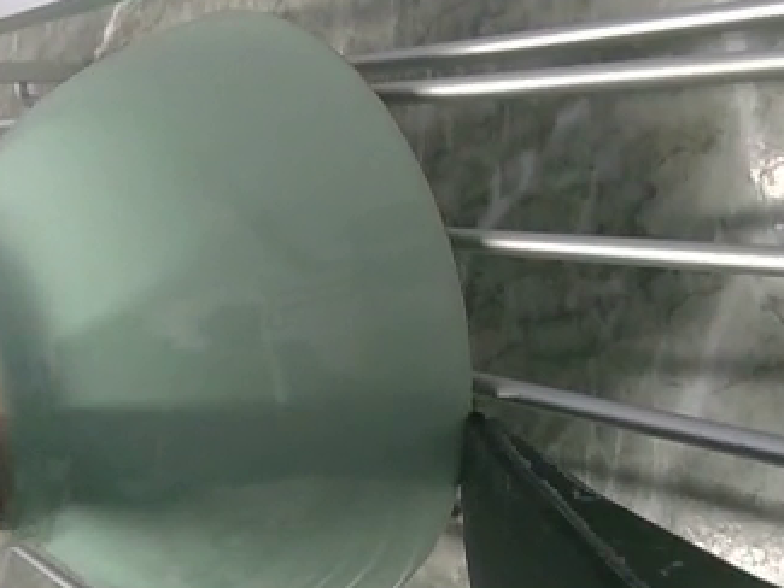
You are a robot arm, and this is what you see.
(1) Is the width of the pale green bowl at x=189, y=290 smaller than 5 cm? Return a boolean.
Solution: False
(2) Tell me which way the pale green bowl at x=189, y=290 should move sideways to be centred in the frame.
Solution: Right.
